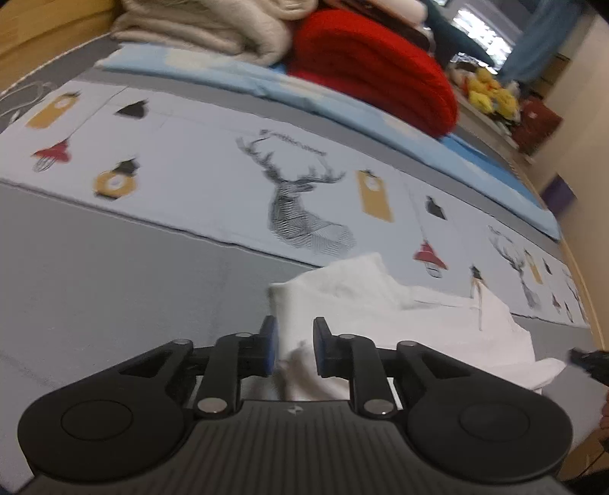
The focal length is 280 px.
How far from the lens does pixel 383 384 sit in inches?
2.75

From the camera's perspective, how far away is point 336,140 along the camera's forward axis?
55.5 centimetres

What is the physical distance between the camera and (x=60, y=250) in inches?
8.83

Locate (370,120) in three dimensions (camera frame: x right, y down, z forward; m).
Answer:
(0.190, -0.350, 0.663)

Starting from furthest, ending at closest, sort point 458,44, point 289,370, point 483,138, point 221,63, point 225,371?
point 483,138 > point 458,44 > point 221,63 > point 289,370 > point 225,371

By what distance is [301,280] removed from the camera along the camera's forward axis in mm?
302

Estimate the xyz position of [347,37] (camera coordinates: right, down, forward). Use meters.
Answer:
(0.129, -0.565, 0.572)

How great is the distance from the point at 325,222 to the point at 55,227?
352 millimetres

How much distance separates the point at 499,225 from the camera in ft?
2.207

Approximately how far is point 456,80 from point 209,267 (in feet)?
6.769

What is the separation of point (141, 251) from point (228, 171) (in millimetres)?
177

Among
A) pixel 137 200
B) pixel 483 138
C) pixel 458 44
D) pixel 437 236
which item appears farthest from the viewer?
pixel 483 138

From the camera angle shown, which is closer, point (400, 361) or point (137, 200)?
point (400, 361)

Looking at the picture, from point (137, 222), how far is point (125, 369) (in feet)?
0.845

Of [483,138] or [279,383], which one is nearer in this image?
[279,383]

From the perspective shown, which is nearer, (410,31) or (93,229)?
(93,229)

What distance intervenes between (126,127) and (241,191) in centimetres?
23.2

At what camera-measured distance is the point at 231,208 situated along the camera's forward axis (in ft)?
1.132

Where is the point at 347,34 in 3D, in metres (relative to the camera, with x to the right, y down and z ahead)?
(0.129, -0.571, 0.565)

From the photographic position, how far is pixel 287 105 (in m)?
0.579

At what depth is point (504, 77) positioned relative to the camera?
130.0 cm

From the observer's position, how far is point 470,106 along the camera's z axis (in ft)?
3.718

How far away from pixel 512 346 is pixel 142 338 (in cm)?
55.6
